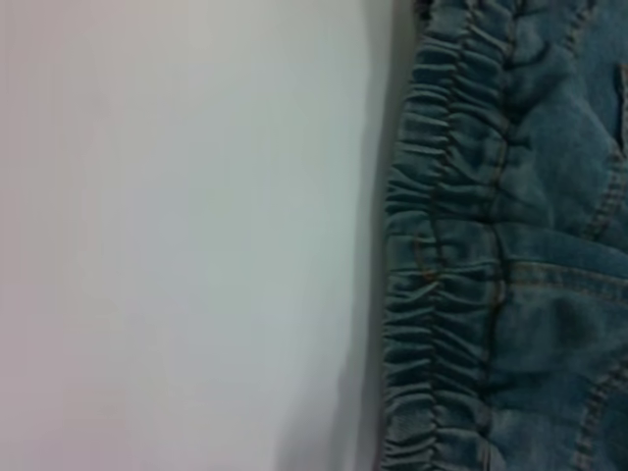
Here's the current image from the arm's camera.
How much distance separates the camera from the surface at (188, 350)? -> around 18.1 cm
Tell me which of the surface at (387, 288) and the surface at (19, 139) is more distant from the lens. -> the surface at (387, 288)
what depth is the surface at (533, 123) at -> around 25.0 cm
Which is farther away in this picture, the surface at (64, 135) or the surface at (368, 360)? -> the surface at (368, 360)
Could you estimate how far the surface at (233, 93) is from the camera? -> around 20.1 cm
